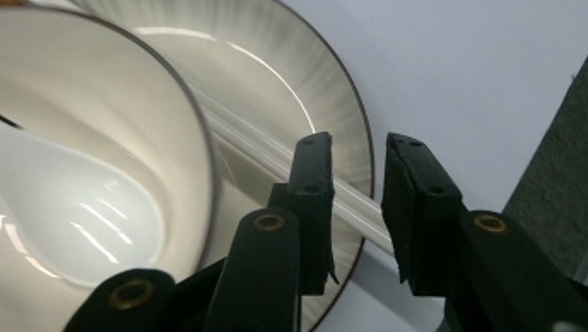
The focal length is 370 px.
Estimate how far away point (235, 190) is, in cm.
17.1
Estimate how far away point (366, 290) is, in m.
0.184
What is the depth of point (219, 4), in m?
0.176
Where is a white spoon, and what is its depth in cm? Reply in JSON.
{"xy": [82, 213], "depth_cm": 13.8}
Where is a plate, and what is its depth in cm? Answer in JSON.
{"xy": [258, 67], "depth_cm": 18.2}
